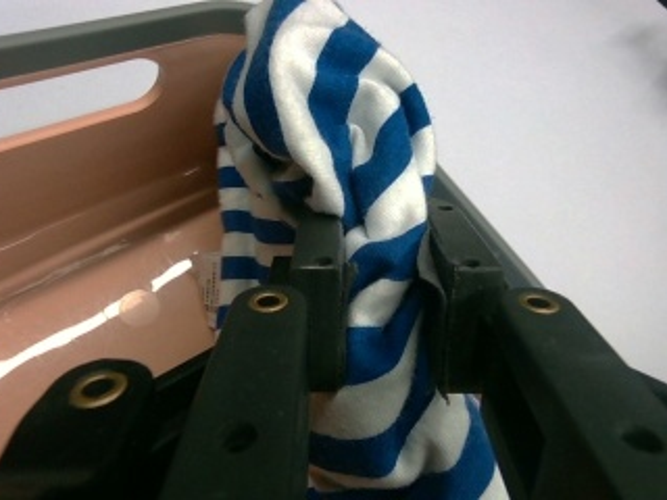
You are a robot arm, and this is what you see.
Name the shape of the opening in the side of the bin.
An elongated slot with rounded ends

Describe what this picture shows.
A dark robotic gripper holds a blue and white striped piece of fabric at the edge of a pinkish-orange plastic bin with a grey rim.

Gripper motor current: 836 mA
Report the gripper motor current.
The gripper motor current is 836 mA.

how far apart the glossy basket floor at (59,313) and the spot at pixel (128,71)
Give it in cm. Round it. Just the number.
14

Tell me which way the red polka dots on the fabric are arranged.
The fabric has no red polka dots; it has blue and white stripes.

